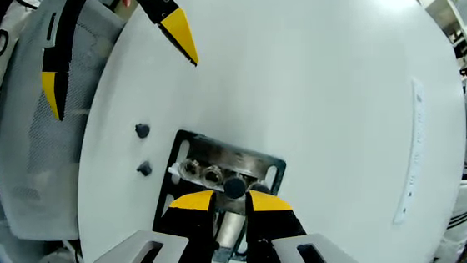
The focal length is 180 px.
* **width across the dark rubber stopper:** 1.9 cm
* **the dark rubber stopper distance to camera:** 14.0 cm
